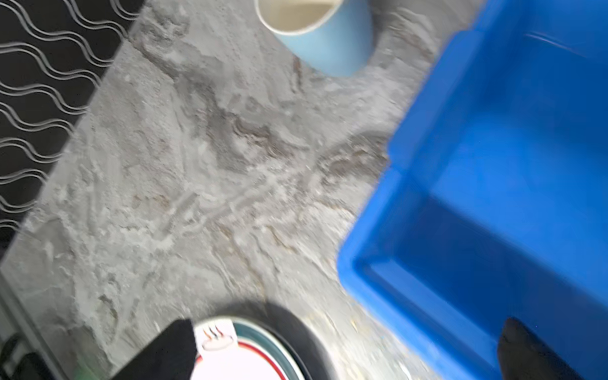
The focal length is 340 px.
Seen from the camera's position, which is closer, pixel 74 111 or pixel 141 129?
pixel 141 129

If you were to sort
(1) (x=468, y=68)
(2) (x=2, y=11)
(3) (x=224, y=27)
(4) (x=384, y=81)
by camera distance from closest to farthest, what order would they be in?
(1) (x=468, y=68) → (4) (x=384, y=81) → (3) (x=224, y=27) → (2) (x=2, y=11)

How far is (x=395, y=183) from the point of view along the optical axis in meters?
0.202

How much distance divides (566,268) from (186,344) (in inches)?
10.11

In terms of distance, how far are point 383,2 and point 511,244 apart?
0.809 ft

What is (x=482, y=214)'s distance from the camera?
0.851 feet

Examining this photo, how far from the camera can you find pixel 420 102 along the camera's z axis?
20.0cm

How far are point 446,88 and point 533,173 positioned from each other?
11.6cm

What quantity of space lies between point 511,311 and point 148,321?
36.1 centimetres

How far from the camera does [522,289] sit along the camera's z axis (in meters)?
0.242

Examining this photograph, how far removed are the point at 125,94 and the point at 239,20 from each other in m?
0.190

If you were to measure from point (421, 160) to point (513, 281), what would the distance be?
11.8 centimetres

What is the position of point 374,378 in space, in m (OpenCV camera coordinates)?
(0.060, 0.142, 0.290)

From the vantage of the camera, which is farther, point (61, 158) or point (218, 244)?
point (61, 158)

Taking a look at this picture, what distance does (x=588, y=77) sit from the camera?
23.1 centimetres

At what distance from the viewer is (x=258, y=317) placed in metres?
0.346

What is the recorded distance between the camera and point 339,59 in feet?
0.931

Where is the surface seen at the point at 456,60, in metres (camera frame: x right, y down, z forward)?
(0.095, -0.075, 0.192)

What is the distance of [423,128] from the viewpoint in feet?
0.645

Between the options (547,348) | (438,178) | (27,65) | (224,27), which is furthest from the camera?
(27,65)

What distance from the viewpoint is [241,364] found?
33.5cm

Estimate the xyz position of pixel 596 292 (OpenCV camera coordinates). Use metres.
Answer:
(0.204, 0.067, 0.220)

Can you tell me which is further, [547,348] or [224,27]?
[224,27]
